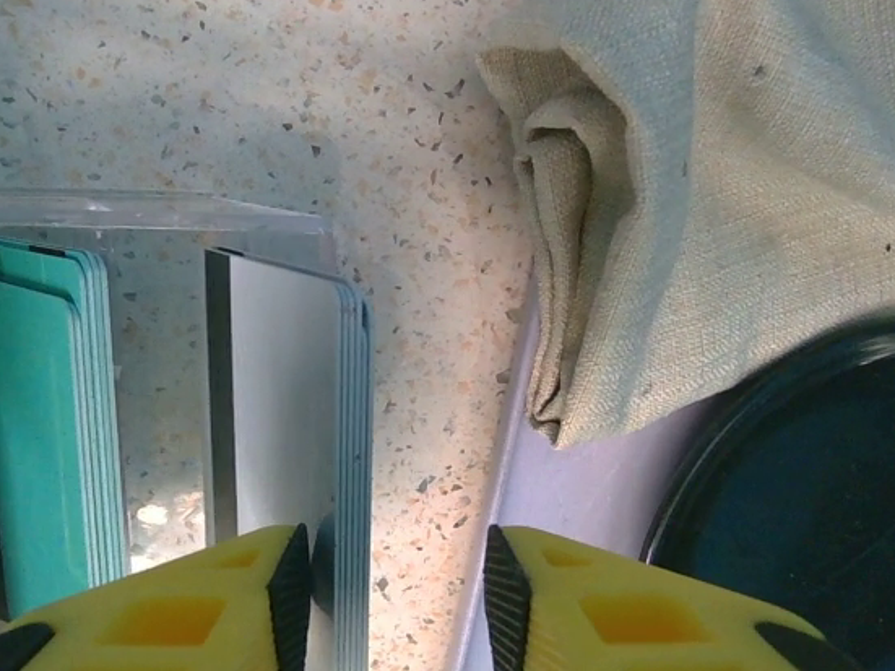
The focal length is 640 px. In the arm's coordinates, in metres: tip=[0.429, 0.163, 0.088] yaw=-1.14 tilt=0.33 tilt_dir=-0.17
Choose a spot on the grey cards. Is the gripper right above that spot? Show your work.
Grey cards: at (281, 395)
Where the gripper would land: (340, 401)
Offset right in the image ≈ -0.016 m
Offset up in the image ≈ 0.022 m
Image right, in the arm's axes = (cos(yaw), sin(yaw)) = (cos(-1.14), sin(-1.14)) = (0.418, -0.909)
Image up, in the arm's axes = (-sin(yaw), cos(yaw)) = (0.909, 0.418)
Move = offset right * image right + offset up * image up = -0.016 * (0.418, -0.909) + 0.022 * (0.909, 0.418) = (0.013, 0.024) m
Goal = tip + move = (0.429, 0.163) + (0.013, 0.024) = (0.442, 0.187) m
Length of the move = sqrt(0.013^2 + 0.024^2) = 0.027 m
Lined up (within 0.02 m)? 0.027 >= 0.02, so no
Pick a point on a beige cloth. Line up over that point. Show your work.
Beige cloth: at (710, 151)
Where the gripper would land: (340, 401)
Offset right in the image ≈ 0.084 m
Offset up in the image ≈ 0.061 m
Image right, in the arm's axes = (cos(yaw), sin(yaw)) = (cos(-1.14), sin(-1.14)) = (0.418, -0.909)
Image up, in the arm's axes = (-sin(yaw), cos(yaw)) = (0.909, 0.418)
Move = offset right * image right + offset up * image up = 0.084 * (0.418, -0.909) + 0.061 * (0.909, 0.418) = (0.091, -0.051) m
Goal = tip + move = (0.429, 0.163) + (0.091, -0.051) = (0.520, 0.112) m
Length of the move = sqrt(0.091^2 + (-0.051)^2) = 0.104 m
Lined up before the move (within 0.02 m)? 0.104 >= 0.02, so no
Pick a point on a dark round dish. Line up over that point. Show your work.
Dark round dish: at (791, 476)
Where the gripper would land: (340, 401)
Offset right in the image ≈ 0.127 m
Offset up in the image ≈ -0.028 m
Image right, in the arm's axes = (cos(yaw), sin(yaw)) = (cos(-1.14), sin(-1.14)) = (0.418, -0.909)
Image up, in the arm's axes = (-sin(yaw), cos(yaw)) = (0.909, 0.418)
Move = offset right * image right + offset up * image up = 0.127 * (0.418, -0.909) + (-0.028) * (0.909, 0.418) = (0.028, -0.127) m
Goal = tip + move = (0.429, 0.163) + (0.028, -0.127) = (0.457, 0.036) m
Length of the move = sqrt(0.028^2 + (-0.127)^2) = 0.130 m
Lined up before the move (within 0.02 m)? 0.130 >= 0.02, so no
